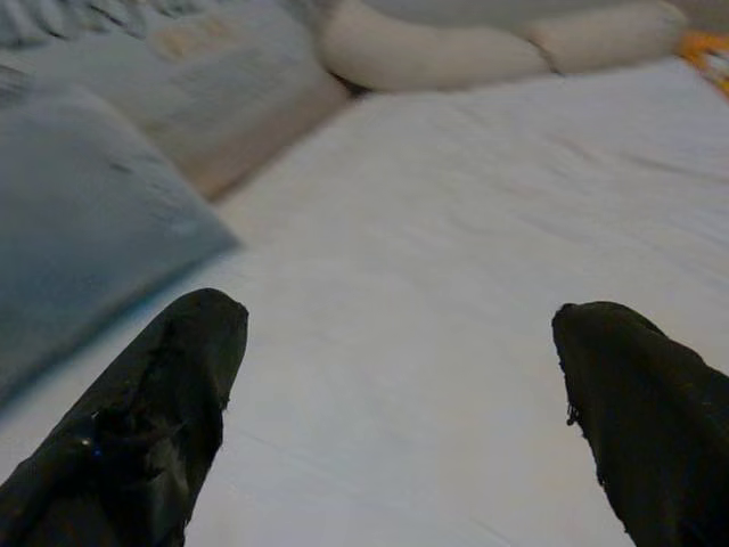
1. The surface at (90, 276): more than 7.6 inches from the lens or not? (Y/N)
Y.
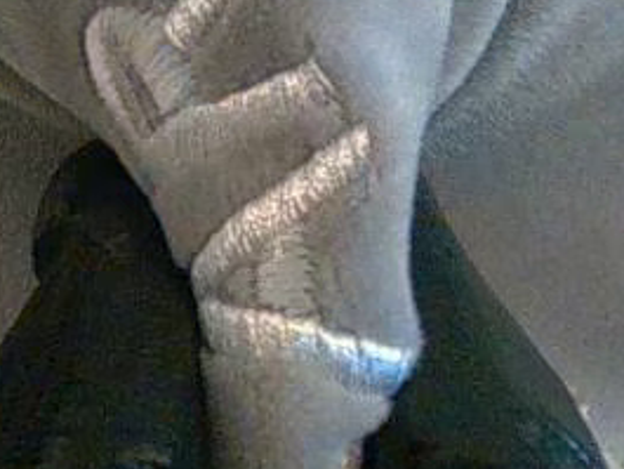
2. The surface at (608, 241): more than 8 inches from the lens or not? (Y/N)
N.
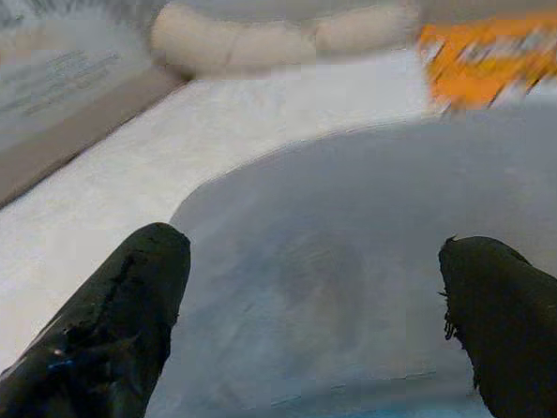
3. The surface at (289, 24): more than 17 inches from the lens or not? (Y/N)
Y.
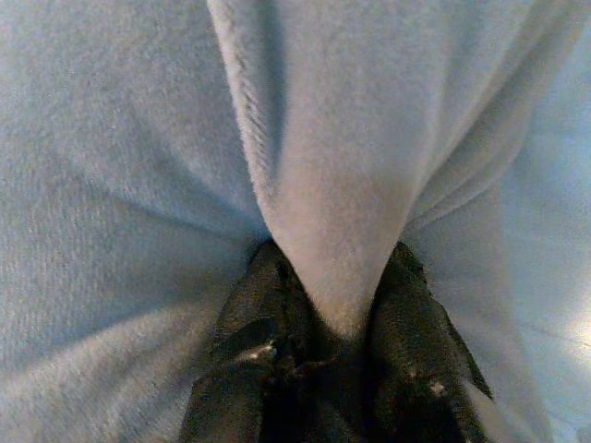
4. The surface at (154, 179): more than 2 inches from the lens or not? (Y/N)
Y.
